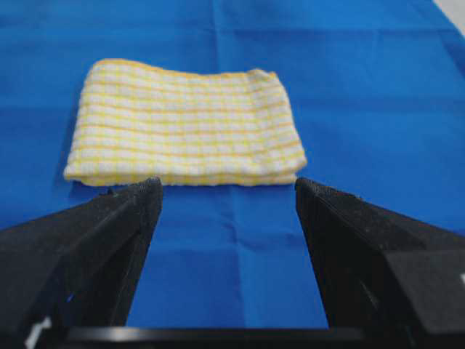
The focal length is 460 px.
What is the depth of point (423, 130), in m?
0.427
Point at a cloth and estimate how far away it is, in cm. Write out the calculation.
Position in the image: (178, 127)
Edge pixels: (77, 122), (293, 122)
Apparent size = 293 − 77 = 216 px
Physical size ≈ 18.1 cm
Depth = focal length × physical size / apparent size = 460 × 18.1 / 216 = 38.5 cm
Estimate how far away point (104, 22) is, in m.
0.522
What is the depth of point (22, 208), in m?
0.334
